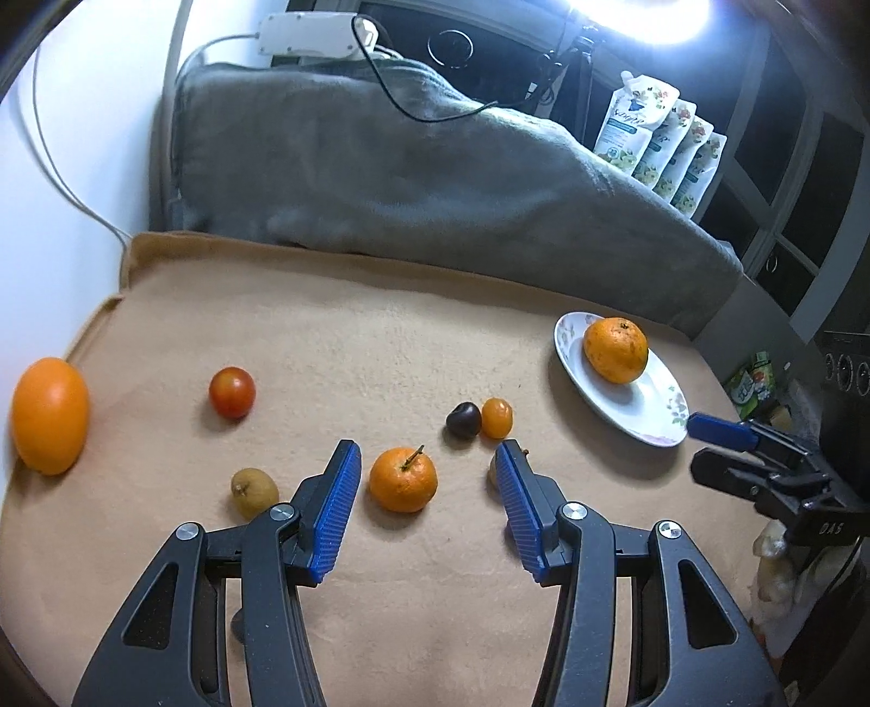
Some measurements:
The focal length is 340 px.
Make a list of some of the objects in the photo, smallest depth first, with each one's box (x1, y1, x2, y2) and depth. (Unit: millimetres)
brown kiwi fruit: [231, 468, 279, 521]; 139 mm
large orange fruit: [369, 446, 438, 513]; 164 mm
red tomato: [209, 367, 256, 420]; 174 mm
dark purple fruit: [445, 402, 482, 440]; 216 mm
small orange tomato: [481, 398, 513, 440]; 225 mm
gray cloth: [171, 60, 742, 337]; 247 mm
large orange fruit: [583, 318, 649, 384]; 282 mm
white plate: [554, 312, 689, 447]; 296 mm

